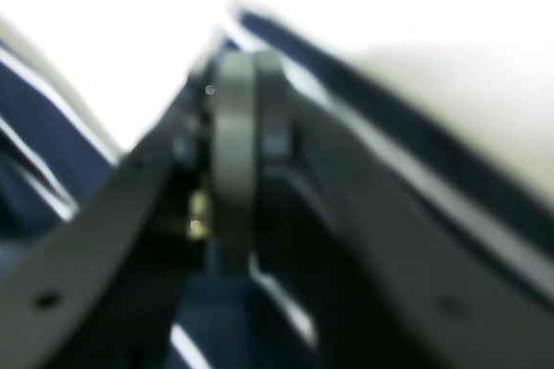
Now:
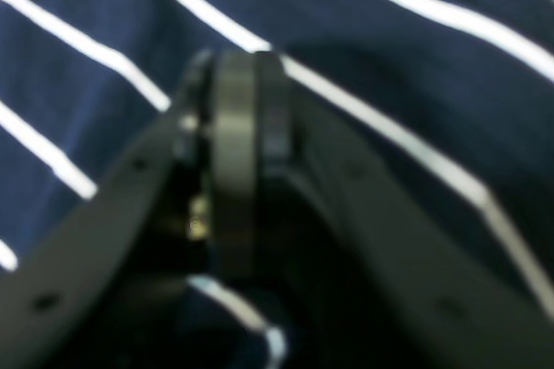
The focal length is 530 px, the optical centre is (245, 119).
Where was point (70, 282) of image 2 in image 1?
on the gripper
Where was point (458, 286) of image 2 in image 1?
on the gripper
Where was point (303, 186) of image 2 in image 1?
on the gripper
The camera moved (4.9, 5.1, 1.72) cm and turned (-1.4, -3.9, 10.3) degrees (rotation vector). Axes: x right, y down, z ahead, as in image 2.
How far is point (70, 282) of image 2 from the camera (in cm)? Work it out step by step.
Match in image 1: it moves with the camera, so can't triangulate
Depth ≈ 6.1 cm
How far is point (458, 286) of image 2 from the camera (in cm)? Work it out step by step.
Match in image 1: it moves with the camera, so can't triangulate
Depth ≈ 6.1 cm
